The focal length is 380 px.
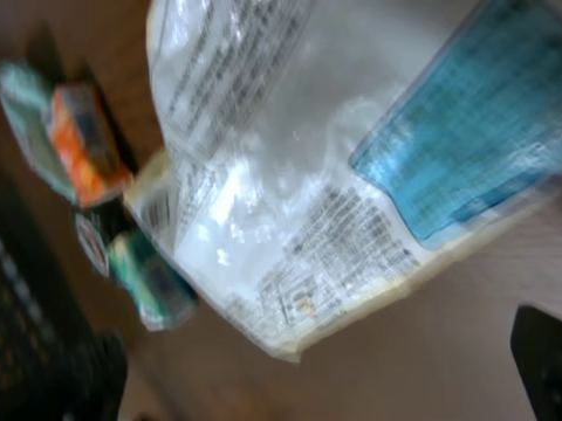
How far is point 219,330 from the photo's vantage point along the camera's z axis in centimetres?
29.7

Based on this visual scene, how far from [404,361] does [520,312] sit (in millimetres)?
98

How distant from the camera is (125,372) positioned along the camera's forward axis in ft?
0.33

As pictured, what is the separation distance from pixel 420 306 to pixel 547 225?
6.2 cm

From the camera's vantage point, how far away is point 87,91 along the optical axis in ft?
0.86

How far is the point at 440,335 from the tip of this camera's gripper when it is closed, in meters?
0.09

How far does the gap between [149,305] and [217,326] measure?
2.08 inches

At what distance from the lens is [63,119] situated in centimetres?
25.6

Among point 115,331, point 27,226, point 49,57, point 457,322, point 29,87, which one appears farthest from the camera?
point 27,226

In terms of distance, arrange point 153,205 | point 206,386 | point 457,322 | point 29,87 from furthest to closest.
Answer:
point 206,386, point 29,87, point 153,205, point 457,322

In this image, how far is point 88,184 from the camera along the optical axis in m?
0.27

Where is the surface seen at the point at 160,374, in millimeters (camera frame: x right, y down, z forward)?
(-142, 196, 463)

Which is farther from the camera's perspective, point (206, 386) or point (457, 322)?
point (206, 386)

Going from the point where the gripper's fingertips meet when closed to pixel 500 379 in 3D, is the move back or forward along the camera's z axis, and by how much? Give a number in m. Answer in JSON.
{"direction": "forward", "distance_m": 0.046}

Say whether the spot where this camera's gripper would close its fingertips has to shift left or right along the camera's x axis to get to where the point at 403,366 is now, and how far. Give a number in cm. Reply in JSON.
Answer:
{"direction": "right", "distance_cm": 5.1}

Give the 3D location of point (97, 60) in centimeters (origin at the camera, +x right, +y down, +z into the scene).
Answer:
(-11.9, -9.9, 25.5)

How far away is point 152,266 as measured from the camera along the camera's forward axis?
0.941 ft

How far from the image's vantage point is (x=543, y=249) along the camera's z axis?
112 millimetres

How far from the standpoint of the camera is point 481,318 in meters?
0.14

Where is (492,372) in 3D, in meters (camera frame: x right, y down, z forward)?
(0.082, 0.063, 0.142)

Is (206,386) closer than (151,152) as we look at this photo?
No

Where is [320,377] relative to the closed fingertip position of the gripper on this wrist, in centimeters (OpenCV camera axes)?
(1.8, 6.6, 13.3)

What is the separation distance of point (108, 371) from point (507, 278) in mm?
122

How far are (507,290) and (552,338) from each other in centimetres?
5.5

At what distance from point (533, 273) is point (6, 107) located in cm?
34.3

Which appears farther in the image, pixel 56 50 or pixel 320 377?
pixel 56 50

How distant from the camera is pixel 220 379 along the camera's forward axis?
33.9 cm
